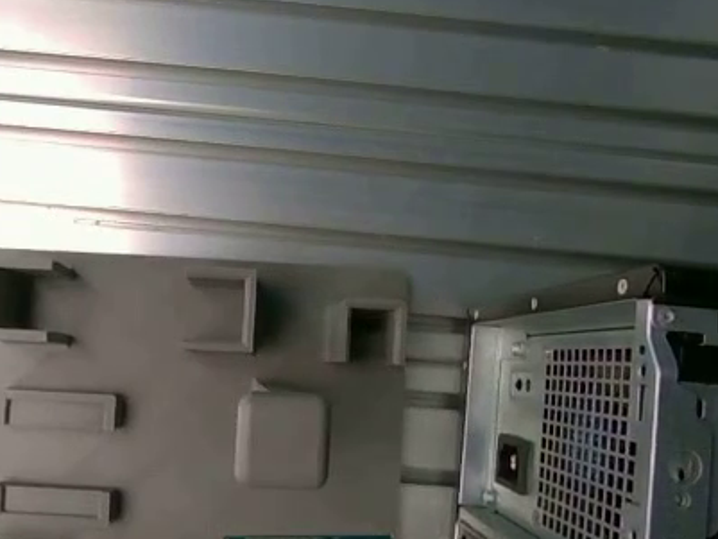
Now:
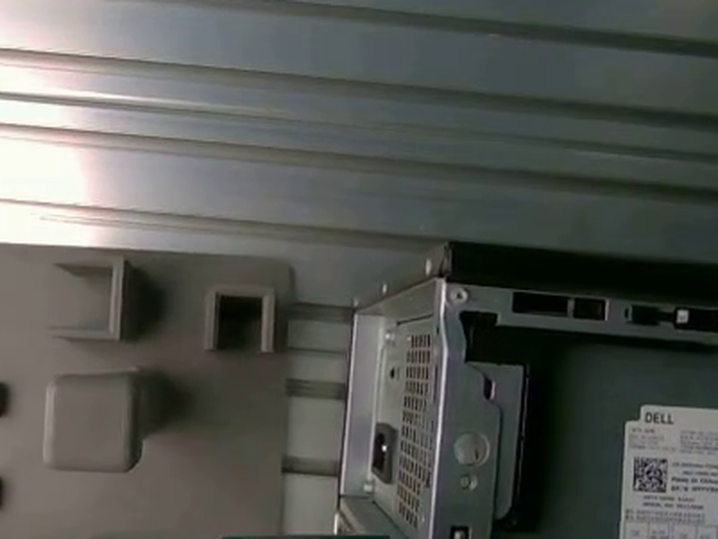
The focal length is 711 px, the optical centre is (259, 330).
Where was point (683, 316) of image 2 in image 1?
out of view
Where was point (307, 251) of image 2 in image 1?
[420, 262]
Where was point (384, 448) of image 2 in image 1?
[513, 459]
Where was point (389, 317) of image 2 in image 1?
[514, 329]
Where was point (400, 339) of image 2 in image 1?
[532, 351]
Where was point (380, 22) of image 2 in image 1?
[491, 34]
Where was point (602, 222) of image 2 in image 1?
[710, 233]
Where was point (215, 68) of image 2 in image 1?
[328, 80]
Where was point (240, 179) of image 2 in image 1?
[354, 191]
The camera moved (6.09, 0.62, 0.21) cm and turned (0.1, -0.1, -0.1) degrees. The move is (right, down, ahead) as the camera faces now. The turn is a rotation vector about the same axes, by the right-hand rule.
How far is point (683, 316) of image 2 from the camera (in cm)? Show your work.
Match in image 1: out of view, so can't triangulate
Depth: about 20.0 cm
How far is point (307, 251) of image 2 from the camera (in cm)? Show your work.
Match in image 1: (420, 262)
Lens distortion: small
Without the rotation = (420, 262) rotated by (-0.1, 0.1, 0.1) degrees = (421, 264)
Shift in x = 421 - 307 = 114 px
Pixels from centre = 421 - 259 = 162 px
Depth = (focal length * move right - pixels from centre * move ahead) / shift = (711 * 6.09 - 162 * 0.21) / 114 = (4329.99 - 34.02) / 114 = 4295.97 / 114 = 37.7 cm
